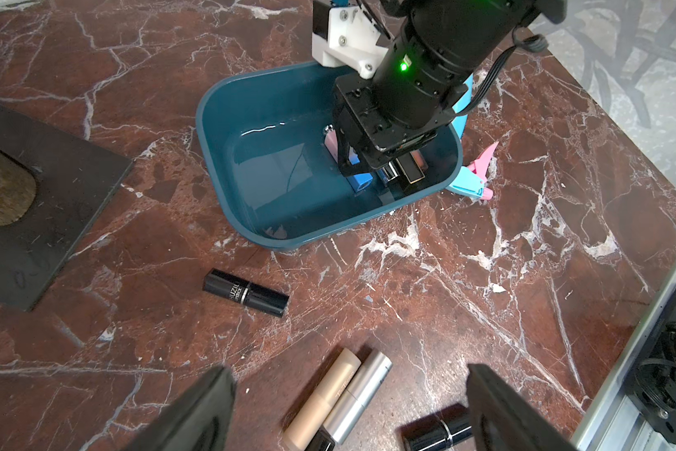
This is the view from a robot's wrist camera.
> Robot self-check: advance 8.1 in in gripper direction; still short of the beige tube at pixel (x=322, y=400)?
no
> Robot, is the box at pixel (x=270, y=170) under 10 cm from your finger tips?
no
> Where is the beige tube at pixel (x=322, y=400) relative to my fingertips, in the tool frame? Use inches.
left 0.9, down 5.7, forward 3.3
